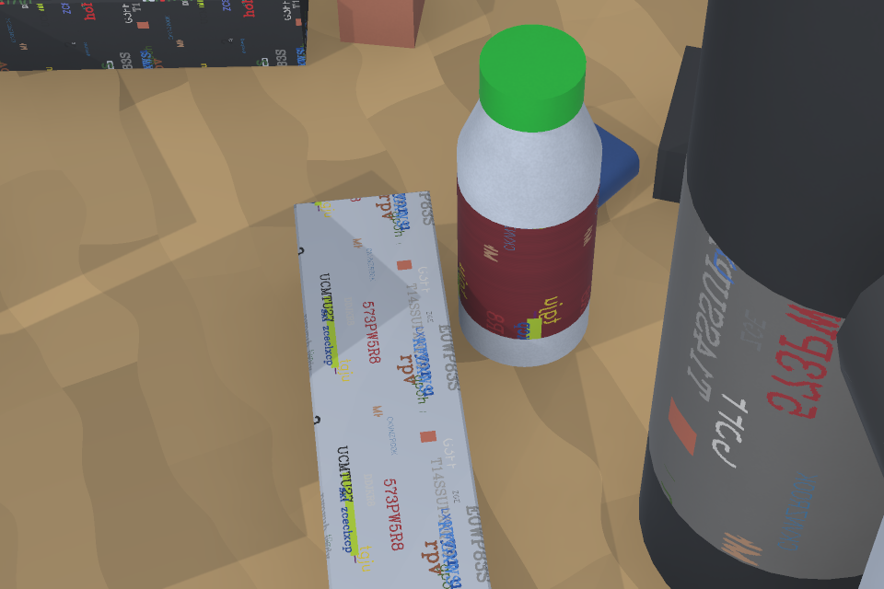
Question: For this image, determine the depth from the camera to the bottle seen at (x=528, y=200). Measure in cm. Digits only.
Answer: 52.0

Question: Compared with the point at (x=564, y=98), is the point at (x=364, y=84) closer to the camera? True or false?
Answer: false

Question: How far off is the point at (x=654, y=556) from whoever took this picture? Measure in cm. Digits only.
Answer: 53.6

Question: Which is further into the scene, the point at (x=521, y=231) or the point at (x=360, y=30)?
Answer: point at (x=360, y=30)

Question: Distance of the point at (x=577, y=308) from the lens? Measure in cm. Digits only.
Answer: 57.2

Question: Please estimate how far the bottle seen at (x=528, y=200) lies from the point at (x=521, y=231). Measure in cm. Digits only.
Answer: 1.4

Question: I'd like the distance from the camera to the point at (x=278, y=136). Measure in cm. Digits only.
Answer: 64.8

